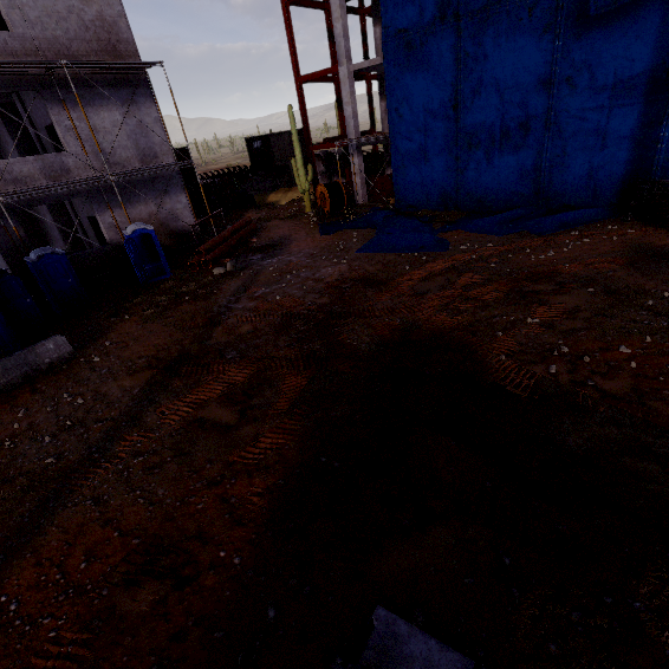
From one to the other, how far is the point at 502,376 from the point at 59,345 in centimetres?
1201

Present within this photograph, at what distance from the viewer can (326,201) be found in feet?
73.1

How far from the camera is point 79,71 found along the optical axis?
1513cm

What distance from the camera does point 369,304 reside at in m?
11.8

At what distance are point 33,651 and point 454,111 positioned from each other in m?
22.0

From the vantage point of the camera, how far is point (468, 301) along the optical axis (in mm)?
10670

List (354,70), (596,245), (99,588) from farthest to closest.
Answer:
(354,70), (596,245), (99,588)

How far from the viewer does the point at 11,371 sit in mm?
10455

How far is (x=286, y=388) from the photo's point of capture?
862 cm

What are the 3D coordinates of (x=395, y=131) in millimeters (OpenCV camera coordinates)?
(3314, -10882, 20554)

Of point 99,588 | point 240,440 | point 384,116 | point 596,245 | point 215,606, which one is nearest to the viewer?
point 215,606

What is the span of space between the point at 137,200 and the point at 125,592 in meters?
18.7

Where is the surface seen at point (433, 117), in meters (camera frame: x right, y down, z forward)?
(4.95, -10.79, 18.99)

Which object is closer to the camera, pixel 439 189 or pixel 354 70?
pixel 439 189

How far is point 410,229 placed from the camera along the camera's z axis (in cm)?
1808

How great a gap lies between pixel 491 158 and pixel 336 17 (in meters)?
12.4

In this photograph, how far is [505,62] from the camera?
1612 centimetres

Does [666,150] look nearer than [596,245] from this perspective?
No

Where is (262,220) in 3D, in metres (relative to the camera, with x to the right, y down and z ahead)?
(-4.70, -7.54, 25.54)

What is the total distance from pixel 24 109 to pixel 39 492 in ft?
65.1

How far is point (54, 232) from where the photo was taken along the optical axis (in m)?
24.7

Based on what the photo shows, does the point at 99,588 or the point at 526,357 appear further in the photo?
the point at 526,357

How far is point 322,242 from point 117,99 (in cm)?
1104
